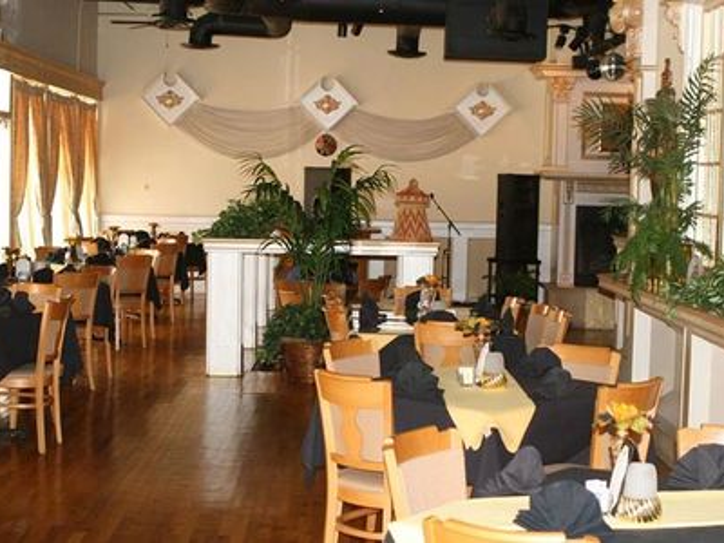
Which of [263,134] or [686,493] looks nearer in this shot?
[686,493]

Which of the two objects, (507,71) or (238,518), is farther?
(507,71)

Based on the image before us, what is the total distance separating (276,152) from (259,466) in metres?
11.9

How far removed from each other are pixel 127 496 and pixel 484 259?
12636 mm

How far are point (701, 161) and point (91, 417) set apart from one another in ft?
14.3

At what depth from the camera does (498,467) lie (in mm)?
4923

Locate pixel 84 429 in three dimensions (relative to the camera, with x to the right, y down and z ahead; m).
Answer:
(-1.77, 1.01, 8.59)

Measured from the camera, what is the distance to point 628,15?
9.52 m

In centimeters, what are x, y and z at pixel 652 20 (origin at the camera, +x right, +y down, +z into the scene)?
(202, -174, 929)

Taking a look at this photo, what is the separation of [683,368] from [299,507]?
2.31 metres

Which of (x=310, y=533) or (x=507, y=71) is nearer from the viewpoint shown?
(x=310, y=533)

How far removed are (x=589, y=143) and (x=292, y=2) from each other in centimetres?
631

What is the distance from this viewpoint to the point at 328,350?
596 cm

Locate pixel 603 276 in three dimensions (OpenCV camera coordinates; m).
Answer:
(1.81, 0.03, 10.01)

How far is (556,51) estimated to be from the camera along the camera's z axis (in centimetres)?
1831

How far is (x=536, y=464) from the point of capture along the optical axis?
3332 millimetres

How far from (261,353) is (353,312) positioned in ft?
5.94

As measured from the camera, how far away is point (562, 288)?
17.2 metres

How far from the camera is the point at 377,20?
13437mm

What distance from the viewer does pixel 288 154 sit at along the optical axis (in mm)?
19125

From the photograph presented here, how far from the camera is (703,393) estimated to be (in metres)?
7.32

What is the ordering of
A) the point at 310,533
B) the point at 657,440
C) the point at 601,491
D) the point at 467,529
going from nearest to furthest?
the point at 467,529, the point at 601,491, the point at 310,533, the point at 657,440

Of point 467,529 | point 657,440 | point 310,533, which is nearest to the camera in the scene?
point 467,529
